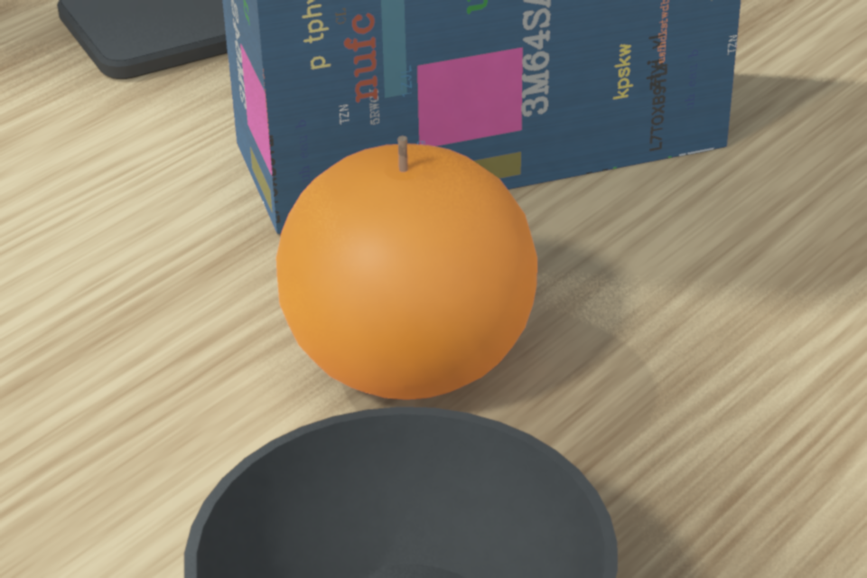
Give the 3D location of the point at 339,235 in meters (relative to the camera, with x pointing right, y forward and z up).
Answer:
(-0.026, 0.477, 0.015)

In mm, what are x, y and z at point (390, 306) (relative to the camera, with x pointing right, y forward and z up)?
(-12, 472, -5)

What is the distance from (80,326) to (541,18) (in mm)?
177

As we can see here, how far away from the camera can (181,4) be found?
70.2 centimetres

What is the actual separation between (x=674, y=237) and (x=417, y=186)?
0.130m

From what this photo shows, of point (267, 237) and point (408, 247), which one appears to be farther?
point (267, 237)

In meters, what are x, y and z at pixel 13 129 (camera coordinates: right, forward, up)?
(-0.154, 0.643, 0.058)

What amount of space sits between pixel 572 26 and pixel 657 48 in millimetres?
34

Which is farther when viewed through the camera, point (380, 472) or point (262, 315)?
point (262, 315)

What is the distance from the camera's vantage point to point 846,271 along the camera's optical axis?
0.563 metres

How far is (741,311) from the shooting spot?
547mm

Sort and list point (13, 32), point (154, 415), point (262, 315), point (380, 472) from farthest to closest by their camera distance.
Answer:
point (13, 32) → point (262, 315) → point (154, 415) → point (380, 472)

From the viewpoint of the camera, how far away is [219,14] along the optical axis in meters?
0.695

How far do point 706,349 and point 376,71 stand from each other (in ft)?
0.449

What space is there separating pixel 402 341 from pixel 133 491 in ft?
0.283

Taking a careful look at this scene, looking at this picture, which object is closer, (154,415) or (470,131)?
(154,415)

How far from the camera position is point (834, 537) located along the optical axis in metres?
0.467

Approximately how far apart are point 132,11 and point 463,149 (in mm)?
182

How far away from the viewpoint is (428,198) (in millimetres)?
479

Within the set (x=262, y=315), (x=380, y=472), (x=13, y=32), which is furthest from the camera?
(x=13, y=32)

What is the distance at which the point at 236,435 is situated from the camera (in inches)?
19.85

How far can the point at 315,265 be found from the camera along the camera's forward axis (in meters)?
0.480

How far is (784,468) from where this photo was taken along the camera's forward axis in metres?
0.489
